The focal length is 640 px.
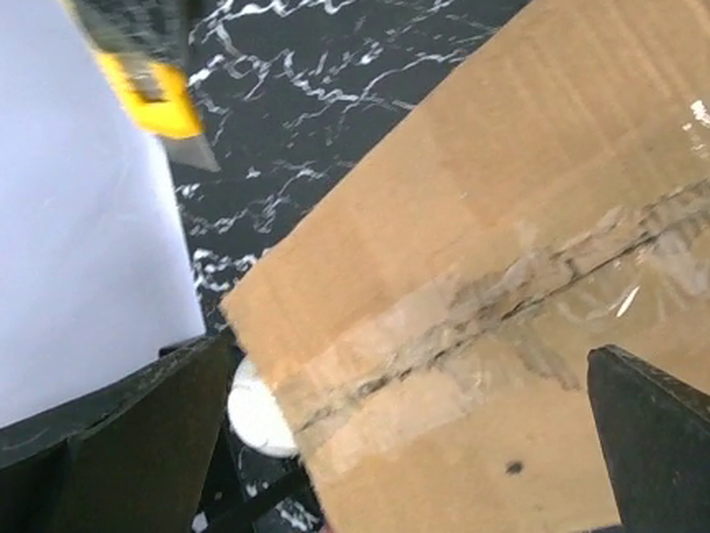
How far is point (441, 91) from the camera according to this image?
0.201 metres

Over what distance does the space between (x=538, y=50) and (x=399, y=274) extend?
0.298 ft

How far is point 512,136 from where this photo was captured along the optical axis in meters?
0.187

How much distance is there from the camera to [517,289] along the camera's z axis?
0.198 metres

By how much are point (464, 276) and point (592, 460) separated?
0.232ft

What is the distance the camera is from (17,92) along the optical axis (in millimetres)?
583

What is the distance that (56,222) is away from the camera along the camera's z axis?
0.601m

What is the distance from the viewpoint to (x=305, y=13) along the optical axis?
0.475 m

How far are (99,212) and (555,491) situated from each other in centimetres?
53.8

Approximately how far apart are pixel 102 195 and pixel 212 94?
6.04 inches

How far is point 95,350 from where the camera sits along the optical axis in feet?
2.040

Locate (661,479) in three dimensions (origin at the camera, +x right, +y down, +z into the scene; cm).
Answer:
(5.2, 3.7, 10.4)

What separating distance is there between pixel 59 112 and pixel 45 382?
0.245m

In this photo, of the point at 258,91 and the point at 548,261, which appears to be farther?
the point at 258,91

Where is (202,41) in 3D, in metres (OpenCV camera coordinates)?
(-0.131, -0.194, 0.566)

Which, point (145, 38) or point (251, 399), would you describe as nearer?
point (145, 38)

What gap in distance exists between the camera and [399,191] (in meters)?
0.221

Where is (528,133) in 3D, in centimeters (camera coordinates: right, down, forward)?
(5.1, -3.9, 18.3)

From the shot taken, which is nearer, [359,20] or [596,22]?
[596,22]

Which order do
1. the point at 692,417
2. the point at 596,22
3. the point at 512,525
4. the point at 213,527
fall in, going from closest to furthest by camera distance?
the point at 692,417 < the point at 596,22 < the point at 512,525 < the point at 213,527

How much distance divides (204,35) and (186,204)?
166 millimetres

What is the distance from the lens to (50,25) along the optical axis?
0.604 m

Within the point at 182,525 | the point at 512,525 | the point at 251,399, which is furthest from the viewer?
the point at 251,399
